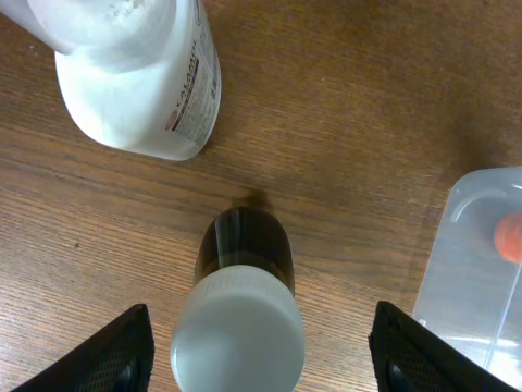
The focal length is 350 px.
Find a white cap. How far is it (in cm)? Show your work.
Location: (238, 337)
Edge pixels: (175, 328), (302, 328)
Apparent size = 302 − 175 = 127 px
Actual size ≈ 2.8 cm
Depth = focal length × actual size ÷ apparent size = 350 × 2.8 ÷ 127 = 7.7 cm
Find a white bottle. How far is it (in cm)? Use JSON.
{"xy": [137, 59], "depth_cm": 7.8}
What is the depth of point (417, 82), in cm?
18.3
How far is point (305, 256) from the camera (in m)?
0.187
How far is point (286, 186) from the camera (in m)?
0.185
